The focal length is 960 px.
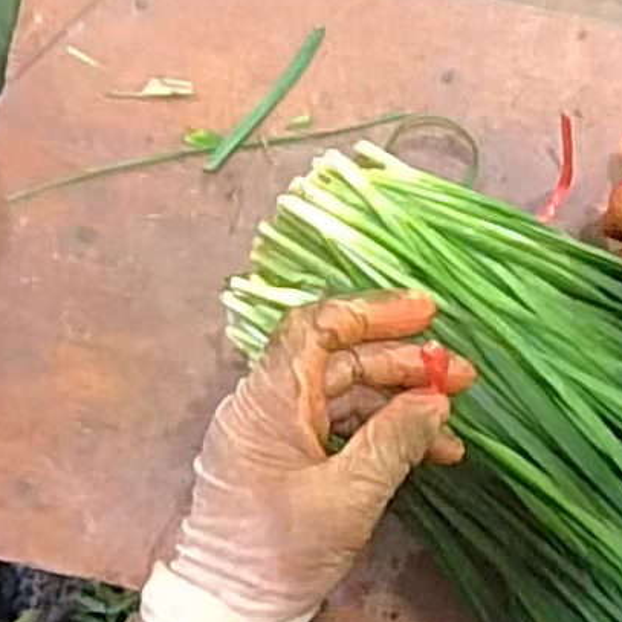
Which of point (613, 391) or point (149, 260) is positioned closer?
point (613, 391)

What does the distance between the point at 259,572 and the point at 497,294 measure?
14.1 centimetres

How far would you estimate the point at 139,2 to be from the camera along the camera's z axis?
19.49 inches

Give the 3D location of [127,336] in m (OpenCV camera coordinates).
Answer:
(-0.089, 0.013, 0.493)

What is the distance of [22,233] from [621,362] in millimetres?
301

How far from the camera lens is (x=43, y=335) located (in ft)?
1.643

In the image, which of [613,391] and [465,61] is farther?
[465,61]

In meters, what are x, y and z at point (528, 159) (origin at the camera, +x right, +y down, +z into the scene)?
(0.108, -0.075, 0.466)

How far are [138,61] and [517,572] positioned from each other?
0.308 meters

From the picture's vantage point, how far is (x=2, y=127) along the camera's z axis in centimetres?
50.3

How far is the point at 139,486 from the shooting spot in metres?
0.493

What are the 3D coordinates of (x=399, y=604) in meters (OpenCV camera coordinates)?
(0.045, 0.147, 0.473)

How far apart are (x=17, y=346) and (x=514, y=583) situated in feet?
0.890

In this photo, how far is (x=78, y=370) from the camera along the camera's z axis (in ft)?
1.632

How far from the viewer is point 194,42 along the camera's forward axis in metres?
0.489

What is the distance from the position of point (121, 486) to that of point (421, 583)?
15.8 cm

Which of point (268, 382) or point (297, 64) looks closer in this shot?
point (268, 382)

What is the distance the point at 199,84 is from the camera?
19.18 inches

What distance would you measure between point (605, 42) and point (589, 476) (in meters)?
0.218

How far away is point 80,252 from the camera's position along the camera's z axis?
0.499 meters

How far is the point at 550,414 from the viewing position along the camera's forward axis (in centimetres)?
37.7
